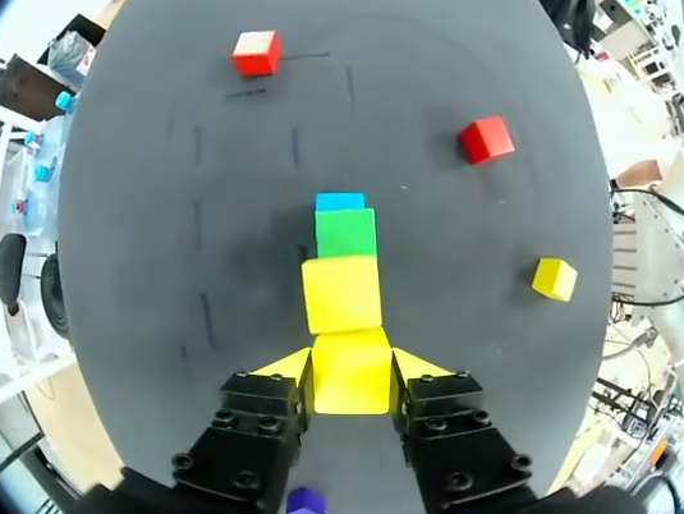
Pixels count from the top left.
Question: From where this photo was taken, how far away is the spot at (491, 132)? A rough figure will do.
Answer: approximately 17 cm

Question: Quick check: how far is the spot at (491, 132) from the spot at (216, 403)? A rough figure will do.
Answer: approximately 32 cm

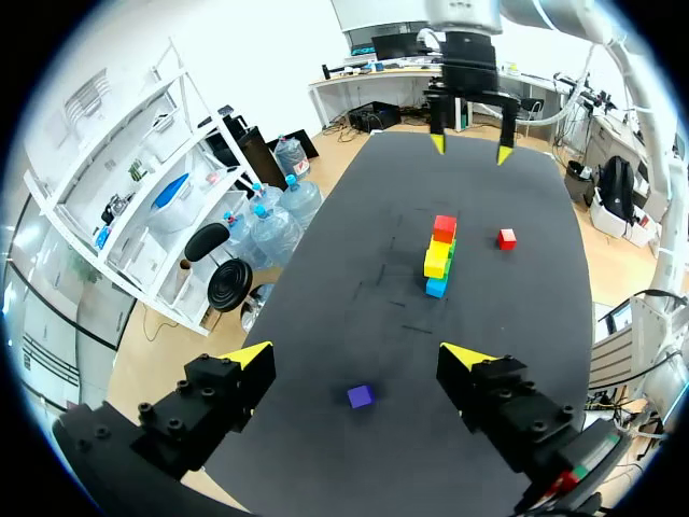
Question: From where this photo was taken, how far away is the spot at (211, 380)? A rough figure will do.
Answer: approximately 6 cm

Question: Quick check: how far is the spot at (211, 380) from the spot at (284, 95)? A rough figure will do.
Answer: approximately 270 cm

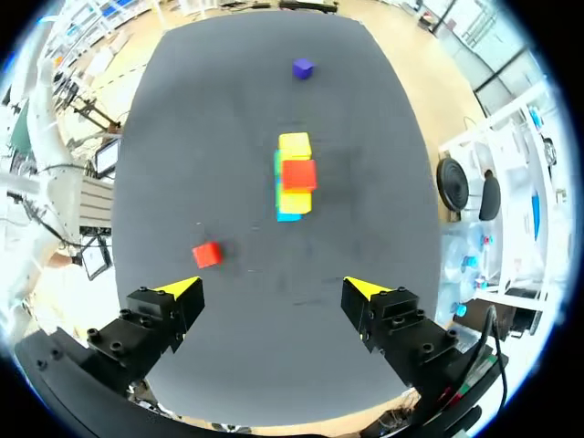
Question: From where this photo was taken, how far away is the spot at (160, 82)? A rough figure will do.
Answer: approximately 32 cm

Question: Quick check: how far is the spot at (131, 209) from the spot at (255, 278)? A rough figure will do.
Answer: approximately 27 cm

